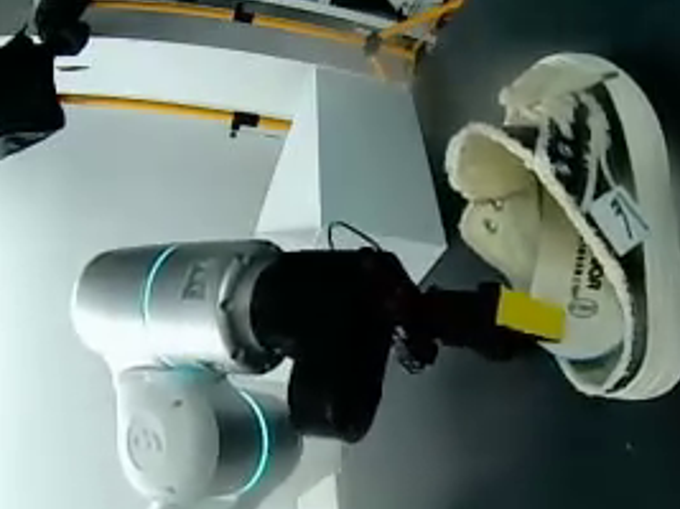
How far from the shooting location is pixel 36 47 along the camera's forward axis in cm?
138.6

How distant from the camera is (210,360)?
36.3cm

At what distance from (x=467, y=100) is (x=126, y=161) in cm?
169.1

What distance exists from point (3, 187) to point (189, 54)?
3.188 feet

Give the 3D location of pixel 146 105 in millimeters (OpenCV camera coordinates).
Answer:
(-599, -480, 1552)

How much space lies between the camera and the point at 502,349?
0.314 m

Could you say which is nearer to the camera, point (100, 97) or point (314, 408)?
point (314, 408)

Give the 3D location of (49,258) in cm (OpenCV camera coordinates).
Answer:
(-101.9, -3.5, 169.5)

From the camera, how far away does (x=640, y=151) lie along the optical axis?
0.856 feet

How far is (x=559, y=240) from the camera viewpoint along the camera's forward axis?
0.296m

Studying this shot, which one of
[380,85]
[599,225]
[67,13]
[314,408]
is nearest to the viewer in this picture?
[599,225]

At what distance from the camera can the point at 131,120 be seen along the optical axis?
2.045m

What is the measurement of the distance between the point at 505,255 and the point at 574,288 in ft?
0.175

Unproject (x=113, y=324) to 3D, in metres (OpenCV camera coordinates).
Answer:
(-0.182, 0.048, 0.401)

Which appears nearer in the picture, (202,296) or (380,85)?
(202,296)

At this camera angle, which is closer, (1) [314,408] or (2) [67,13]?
(1) [314,408]

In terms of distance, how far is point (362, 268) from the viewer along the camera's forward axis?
31.5 centimetres

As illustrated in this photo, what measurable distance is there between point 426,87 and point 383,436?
46.1cm

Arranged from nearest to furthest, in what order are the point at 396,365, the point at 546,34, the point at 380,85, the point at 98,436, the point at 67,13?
1. the point at 546,34
2. the point at 396,365
3. the point at 380,85
4. the point at 98,436
5. the point at 67,13

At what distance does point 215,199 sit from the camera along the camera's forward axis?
1.982m

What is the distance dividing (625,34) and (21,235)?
1921 millimetres

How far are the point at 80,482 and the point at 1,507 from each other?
0.289 meters

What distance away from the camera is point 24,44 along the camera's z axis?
1.349 metres
